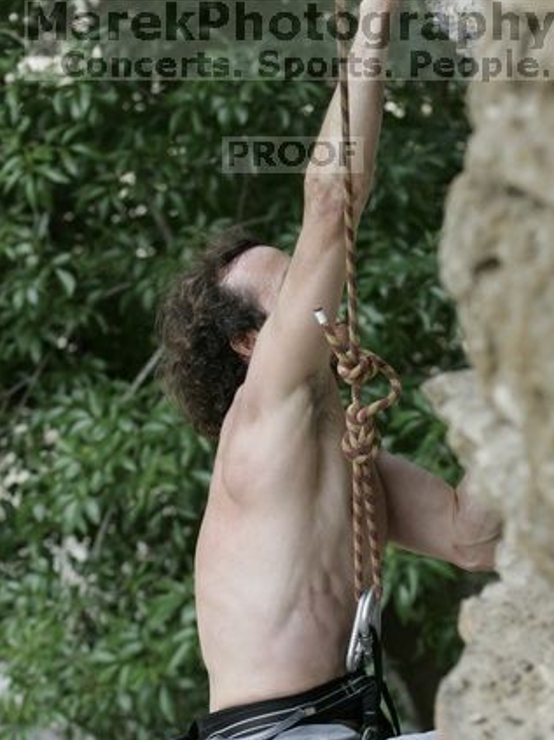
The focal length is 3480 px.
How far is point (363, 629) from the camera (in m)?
5.242
